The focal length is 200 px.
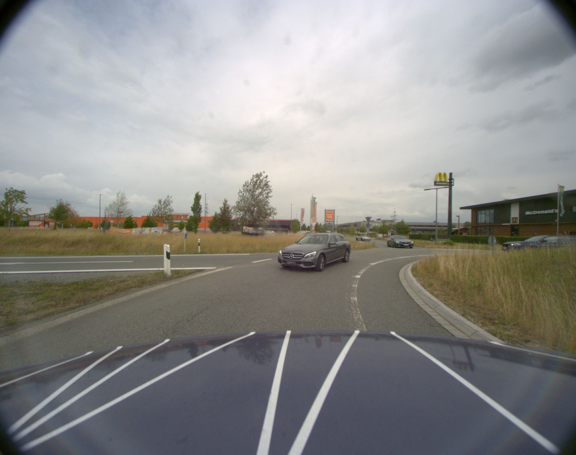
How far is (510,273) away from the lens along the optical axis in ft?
20.0

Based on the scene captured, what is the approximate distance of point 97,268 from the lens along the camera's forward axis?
344 inches

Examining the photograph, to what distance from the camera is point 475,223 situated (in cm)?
5532

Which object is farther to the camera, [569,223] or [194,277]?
[569,223]

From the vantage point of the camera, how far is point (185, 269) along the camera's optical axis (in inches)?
340

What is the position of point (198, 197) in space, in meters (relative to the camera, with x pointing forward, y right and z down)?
(29.73, -13.38, -4.79)

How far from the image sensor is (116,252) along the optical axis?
50.5 feet

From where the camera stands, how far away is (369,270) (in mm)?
8389

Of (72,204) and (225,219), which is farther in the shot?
(72,204)

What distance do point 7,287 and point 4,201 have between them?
30892 millimetres

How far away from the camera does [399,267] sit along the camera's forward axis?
900cm

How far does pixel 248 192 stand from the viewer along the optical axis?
1254 inches

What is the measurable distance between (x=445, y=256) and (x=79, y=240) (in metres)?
27.3

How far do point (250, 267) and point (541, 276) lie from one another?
939 cm

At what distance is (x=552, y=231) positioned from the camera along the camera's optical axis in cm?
3748

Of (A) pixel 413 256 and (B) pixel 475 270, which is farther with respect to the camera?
(A) pixel 413 256

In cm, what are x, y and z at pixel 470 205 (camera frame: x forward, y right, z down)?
(5486, 4914, -653)

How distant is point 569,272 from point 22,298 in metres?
14.2

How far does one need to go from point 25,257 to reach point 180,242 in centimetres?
880

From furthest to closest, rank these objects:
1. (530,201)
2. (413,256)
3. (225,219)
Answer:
1. (530,201)
2. (225,219)
3. (413,256)

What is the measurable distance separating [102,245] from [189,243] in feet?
22.4

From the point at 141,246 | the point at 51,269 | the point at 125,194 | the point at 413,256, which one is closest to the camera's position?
the point at 51,269

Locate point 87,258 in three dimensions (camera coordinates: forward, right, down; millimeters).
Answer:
(11982, -11930, 1692)
